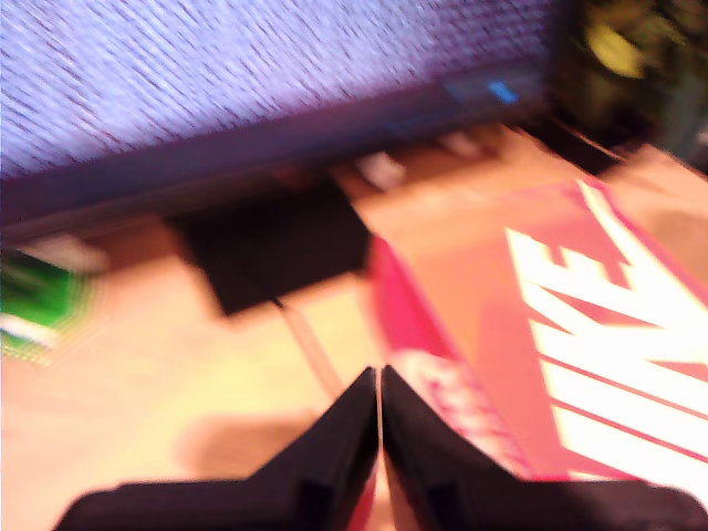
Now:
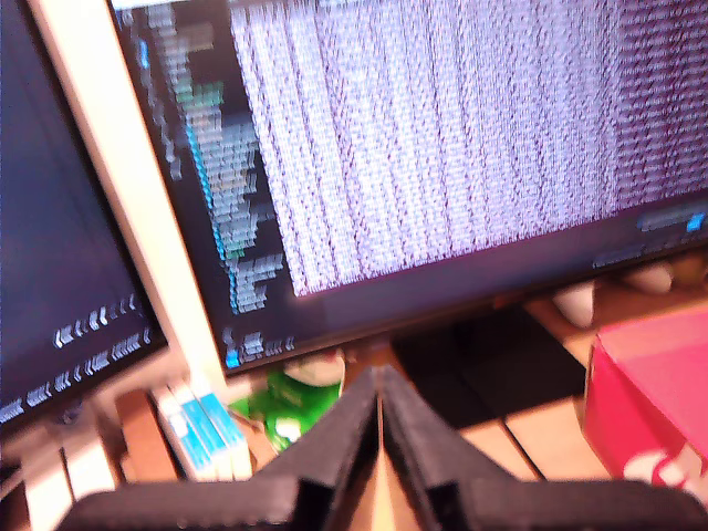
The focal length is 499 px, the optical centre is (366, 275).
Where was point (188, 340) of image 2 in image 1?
out of view
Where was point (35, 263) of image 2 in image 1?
out of view
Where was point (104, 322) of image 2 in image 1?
out of view
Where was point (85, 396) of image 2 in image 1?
out of view
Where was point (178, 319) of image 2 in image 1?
out of view
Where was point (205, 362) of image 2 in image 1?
out of view
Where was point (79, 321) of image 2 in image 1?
out of view
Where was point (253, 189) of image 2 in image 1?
out of view
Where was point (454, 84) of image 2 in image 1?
out of view
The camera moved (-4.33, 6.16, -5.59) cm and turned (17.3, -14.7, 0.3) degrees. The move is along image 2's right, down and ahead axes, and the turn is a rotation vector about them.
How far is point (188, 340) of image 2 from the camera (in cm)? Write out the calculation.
Same point in image 1: out of view, so can't triangulate
Depth by eye ≈ 55.6 cm
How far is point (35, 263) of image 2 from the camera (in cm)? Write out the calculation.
Same point in image 1: out of view, so can't triangulate
Depth by eye ≈ 41.0 cm
